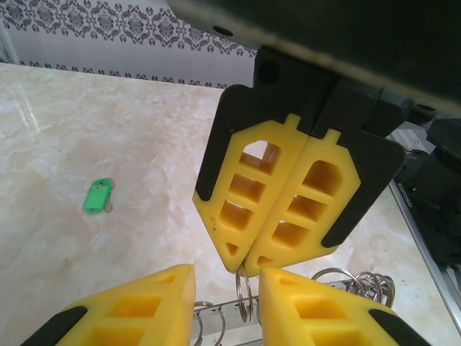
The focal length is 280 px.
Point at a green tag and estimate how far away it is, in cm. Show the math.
Location: (98, 194)
Endpoints: (89, 191), (108, 199)
Size in pixels = √((108 − 89)² + (199 − 191)²) = 21 px
True size ≈ 2.4 cm
Distance from the camera = focal length × true size / size in pixels = 280 × 2.4 / 21 = 32.0 cm
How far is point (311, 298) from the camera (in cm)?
7.1
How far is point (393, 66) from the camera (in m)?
0.06
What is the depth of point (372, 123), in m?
0.07
